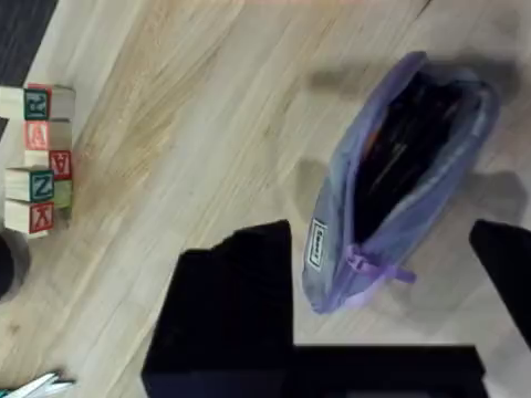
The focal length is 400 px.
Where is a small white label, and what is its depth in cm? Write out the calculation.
Pixel: (319, 230)
Opposite edges: (313, 267), (319, 221)
Apparent span = √((319 - 313)² + (267 - 221)²) = 46 px
Actual span ≈ 3.9 cm
Depth = focal length × actual span / apparent span = 400 × 3.9 / 46 = 33.9 cm
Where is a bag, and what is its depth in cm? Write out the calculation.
Pixel: (427, 116)
Opposite edges: (324, 311), (449, 70)
Apparent span = √((449 - 324)² + (311 - 70)²) = 271 px
Actual span ≈ 20.8 cm
Depth = focal length × actual span / apparent span = 400 × 20.8 / 271 = 30.7 cm
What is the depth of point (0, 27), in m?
1.447
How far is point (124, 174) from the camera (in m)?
0.431
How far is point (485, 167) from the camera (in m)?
0.340
